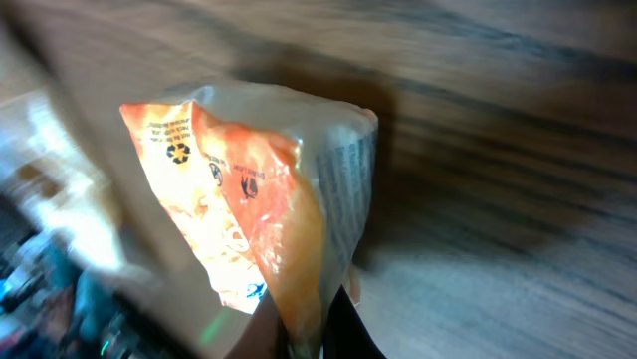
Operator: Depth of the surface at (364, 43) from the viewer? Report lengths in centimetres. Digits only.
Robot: 6.6
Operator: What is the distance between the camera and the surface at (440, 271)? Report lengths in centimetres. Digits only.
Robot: 8.6
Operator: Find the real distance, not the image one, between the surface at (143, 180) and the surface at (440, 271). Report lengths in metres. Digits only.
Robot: 0.156
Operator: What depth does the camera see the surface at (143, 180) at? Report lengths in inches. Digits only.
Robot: 6.9
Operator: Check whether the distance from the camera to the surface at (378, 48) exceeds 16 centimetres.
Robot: no
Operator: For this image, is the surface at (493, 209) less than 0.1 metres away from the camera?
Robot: yes
